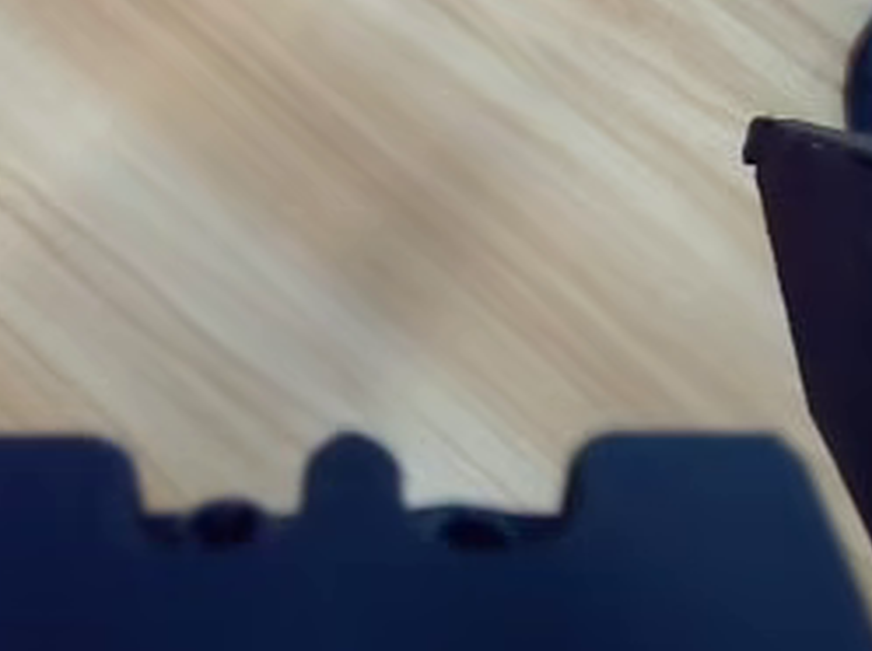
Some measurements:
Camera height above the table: 33.1 centimetres
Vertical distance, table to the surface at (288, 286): 0.0 centimetres
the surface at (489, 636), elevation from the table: 28.0 centimetres
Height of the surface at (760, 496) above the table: 27.6 centimetres
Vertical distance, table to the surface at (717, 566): 27.8 centimetres
